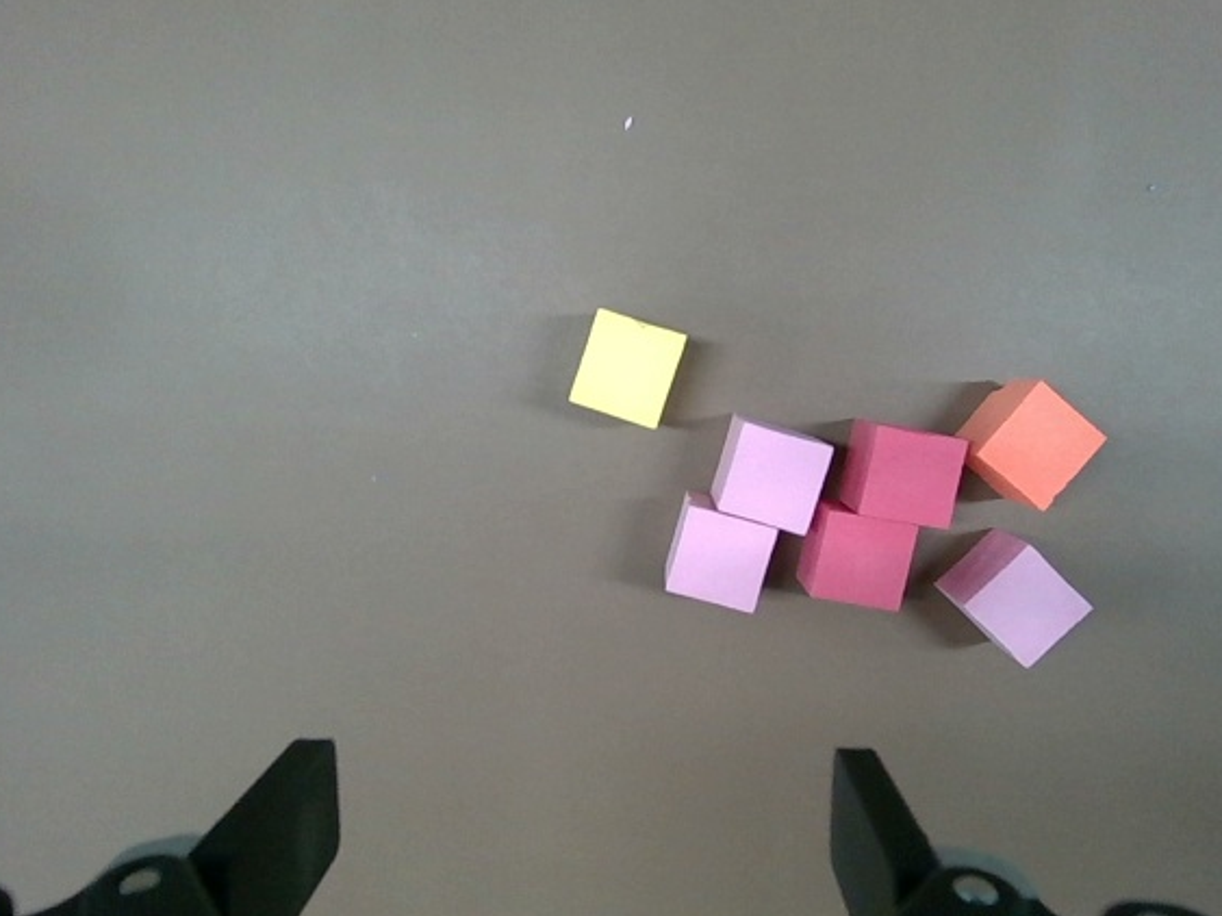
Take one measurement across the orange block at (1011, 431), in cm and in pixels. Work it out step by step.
Actual size ~ 7.9 cm
Edge pixels: (979, 402), (1068, 482)
Apparent size = sqrt((1068 - 979)**2 + (482 - 402)**2) = 120 px
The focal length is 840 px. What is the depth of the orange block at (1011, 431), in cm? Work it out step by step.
Depth = focal length * actual size / apparent size = 840 * 7.9 / 120 = 55.3 cm
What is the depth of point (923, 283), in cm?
58.5
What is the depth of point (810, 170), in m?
0.57
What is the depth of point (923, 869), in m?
0.12
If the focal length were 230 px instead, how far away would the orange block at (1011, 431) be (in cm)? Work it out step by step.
Depth = focal length * actual size / apparent size = 230 * 7.9 / 120 = 15.1 cm
